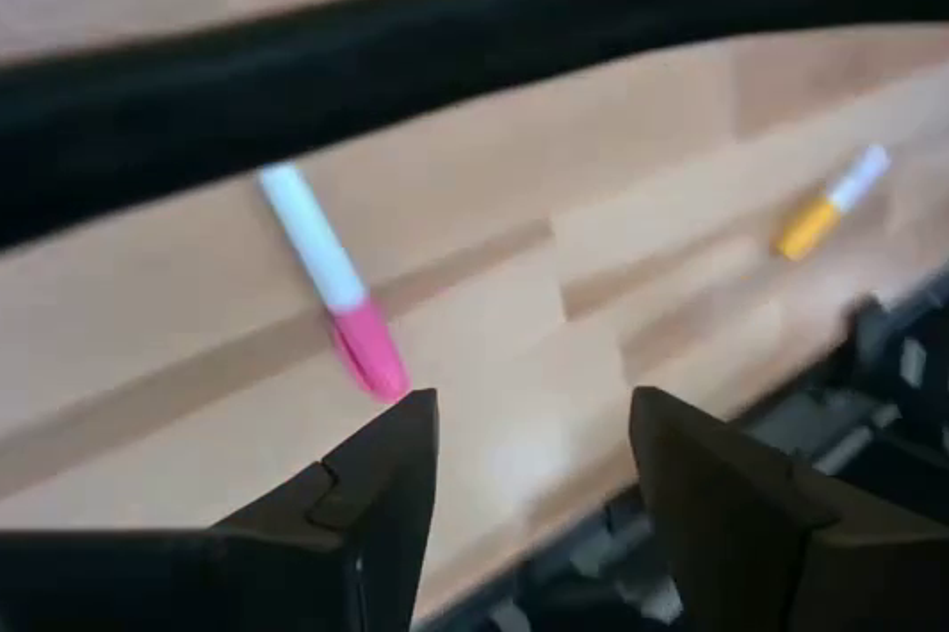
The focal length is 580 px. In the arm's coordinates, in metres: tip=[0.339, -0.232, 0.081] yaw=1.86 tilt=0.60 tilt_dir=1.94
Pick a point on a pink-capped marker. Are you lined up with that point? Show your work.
Pink-capped marker: pixel (333, 285)
Spot straight below the gripper: (373, 315)
Error right in the image ≈ -0.011 m
Error up in the image ≈ 0.011 m
Image right, in the arm's axes = (cos(yaw), sin(yaw)) = (cos(1.86), sin(1.86)) = (-0.285, 0.958)
Image up, in the arm's axes = (-sin(yaw), cos(yaw)) = (-0.958, -0.285)
Move = error right × image right + error up × image up = -0.011 × (-0.285, 0.958) + 0.011 × (-0.958, -0.285) = (-0.007, -0.014) m
New position = tip + move = (0.339, -0.232) + (-0.007, -0.014) = (0.332, -0.246) m
Distance to move = √((-0.007)² + (-0.014)²) = 0.016 m
Lined up (within 0.02 m)? 0.016 < 0.02, so yes
